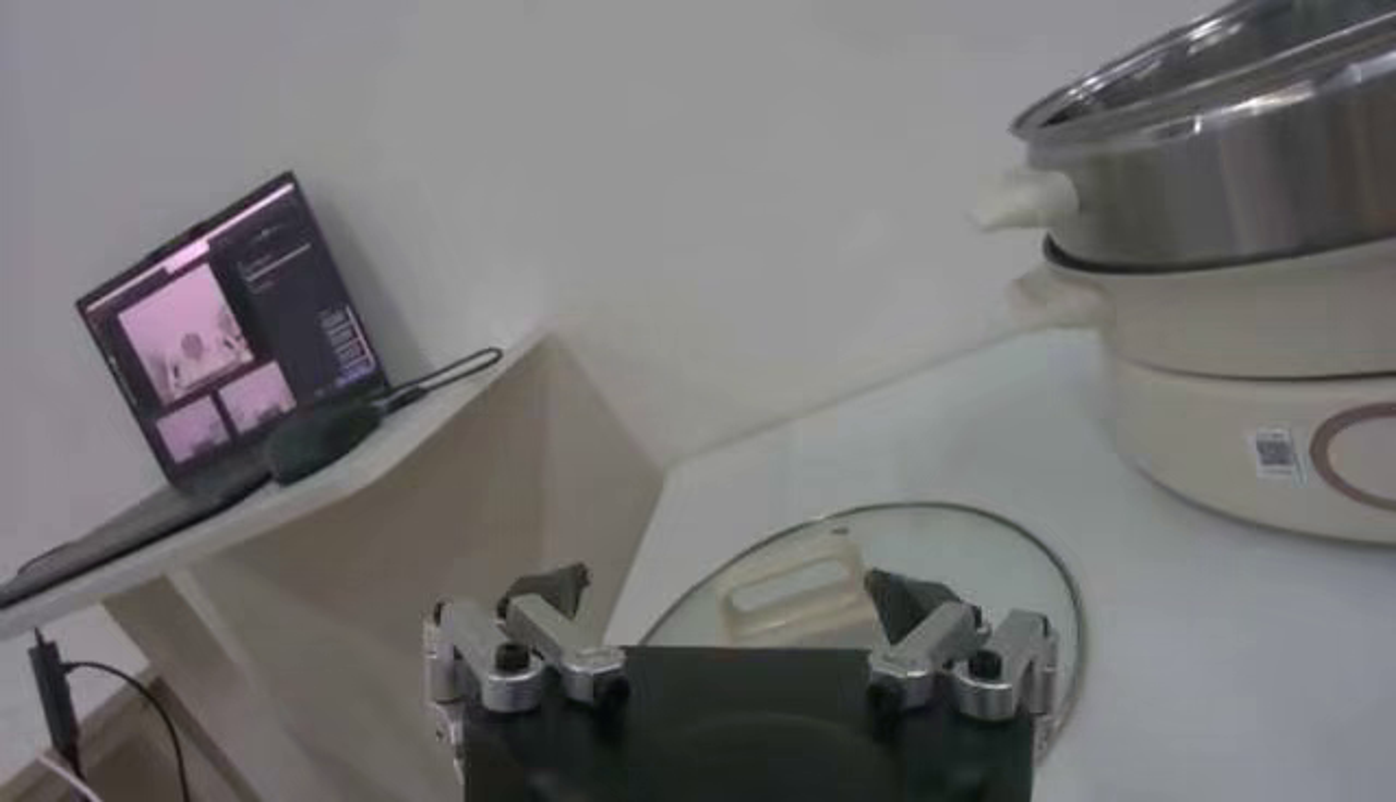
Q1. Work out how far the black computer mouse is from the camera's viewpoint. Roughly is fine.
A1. 54 centimetres.

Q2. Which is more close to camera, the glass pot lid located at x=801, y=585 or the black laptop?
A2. Looks like the glass pot lid.

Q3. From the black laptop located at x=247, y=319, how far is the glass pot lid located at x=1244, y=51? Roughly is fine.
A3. About 93 centimetres apart.

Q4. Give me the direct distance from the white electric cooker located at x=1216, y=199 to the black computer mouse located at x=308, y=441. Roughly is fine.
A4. Somewhere around 58 centimetres.

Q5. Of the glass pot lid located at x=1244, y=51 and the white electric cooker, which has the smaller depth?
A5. The closer one is the white electric cooker.

